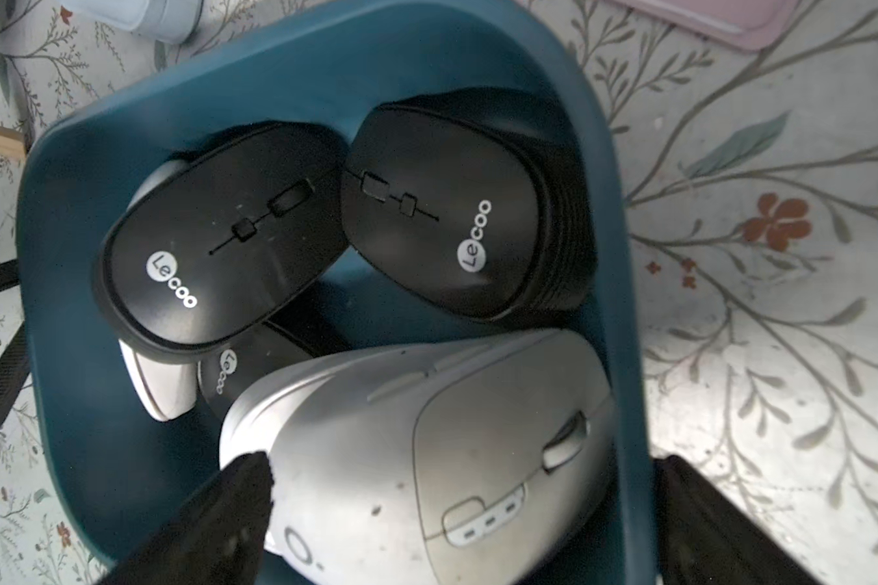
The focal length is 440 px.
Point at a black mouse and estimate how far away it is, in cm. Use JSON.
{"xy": [232, 234], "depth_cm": 15.3}
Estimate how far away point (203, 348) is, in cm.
15.6
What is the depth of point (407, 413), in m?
0.108
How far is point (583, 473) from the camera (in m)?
0.117
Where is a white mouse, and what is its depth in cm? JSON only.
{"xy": [440, 451], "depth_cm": 10.5}
